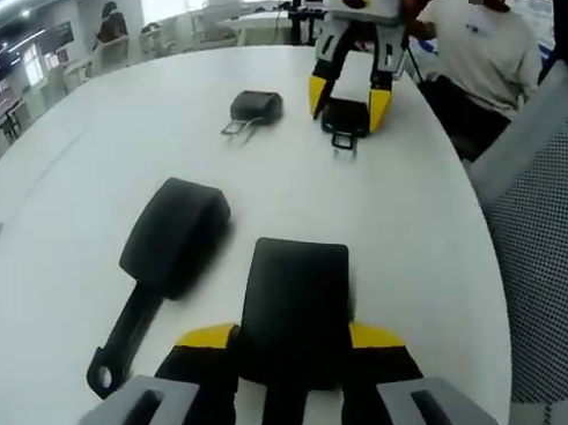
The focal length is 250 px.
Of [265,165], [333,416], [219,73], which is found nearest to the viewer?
[333,416]

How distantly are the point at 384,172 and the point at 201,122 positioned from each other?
205 millimetres

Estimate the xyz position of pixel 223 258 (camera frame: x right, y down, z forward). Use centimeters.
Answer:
(-3.8, 2.9, 15.0)

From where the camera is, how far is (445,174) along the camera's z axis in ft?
0.677

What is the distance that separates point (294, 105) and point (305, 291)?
0.249 meters

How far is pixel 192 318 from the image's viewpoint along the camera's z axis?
12.4 cm

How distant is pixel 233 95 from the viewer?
31.0 cm

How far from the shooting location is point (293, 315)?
0.313 ft

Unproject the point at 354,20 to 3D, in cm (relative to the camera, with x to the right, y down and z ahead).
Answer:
(7.8, -21.2, 20.1)

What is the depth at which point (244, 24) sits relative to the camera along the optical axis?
1399mm

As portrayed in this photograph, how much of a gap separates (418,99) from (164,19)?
169.81 inches

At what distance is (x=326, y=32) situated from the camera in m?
0.221

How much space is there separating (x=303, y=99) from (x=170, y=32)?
4176 mm

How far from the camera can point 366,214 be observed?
6.84 inches

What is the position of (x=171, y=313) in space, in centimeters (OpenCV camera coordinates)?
(-6.6, 6.0, 12.4)

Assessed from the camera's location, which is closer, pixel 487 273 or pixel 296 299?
pixel 296 299

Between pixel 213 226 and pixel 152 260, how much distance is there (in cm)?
4.6

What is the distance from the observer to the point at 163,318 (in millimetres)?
122

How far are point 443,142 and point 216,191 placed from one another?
0.876 ft

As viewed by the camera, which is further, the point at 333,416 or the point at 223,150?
the point at 223,150

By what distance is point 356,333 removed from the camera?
0.091 meters

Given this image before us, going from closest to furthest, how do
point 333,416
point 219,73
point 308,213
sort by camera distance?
point 333,416 → point 308,213 → point 219,73
